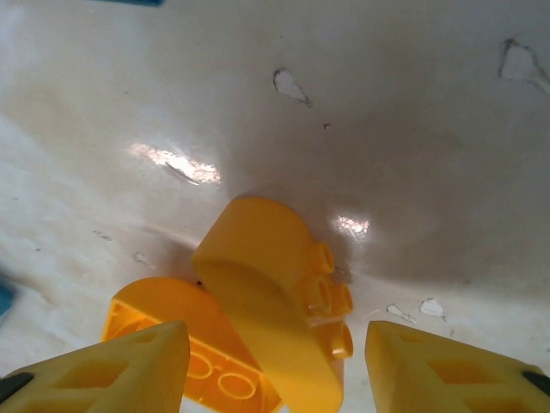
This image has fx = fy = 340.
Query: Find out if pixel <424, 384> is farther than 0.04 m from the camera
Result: Yep
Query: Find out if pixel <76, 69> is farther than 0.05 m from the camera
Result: Yep
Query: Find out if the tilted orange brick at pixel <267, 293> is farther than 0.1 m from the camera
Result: Nope
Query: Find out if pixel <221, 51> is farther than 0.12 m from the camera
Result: Nope
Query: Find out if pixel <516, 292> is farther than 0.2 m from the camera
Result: Nope
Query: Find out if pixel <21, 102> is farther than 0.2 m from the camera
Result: Nope
